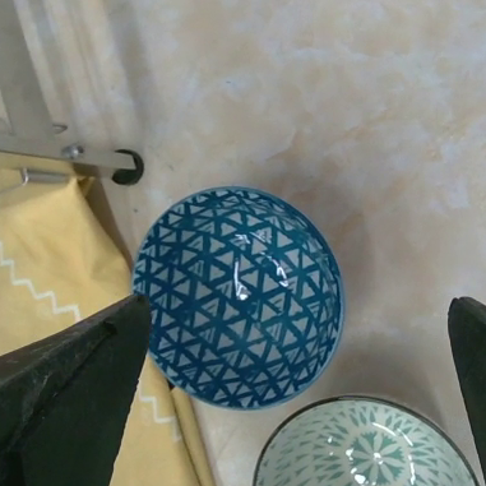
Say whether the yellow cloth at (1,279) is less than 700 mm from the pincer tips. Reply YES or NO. YES
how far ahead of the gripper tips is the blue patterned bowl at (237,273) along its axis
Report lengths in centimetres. About 9.9 cm
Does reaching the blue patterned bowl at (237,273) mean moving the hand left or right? Left
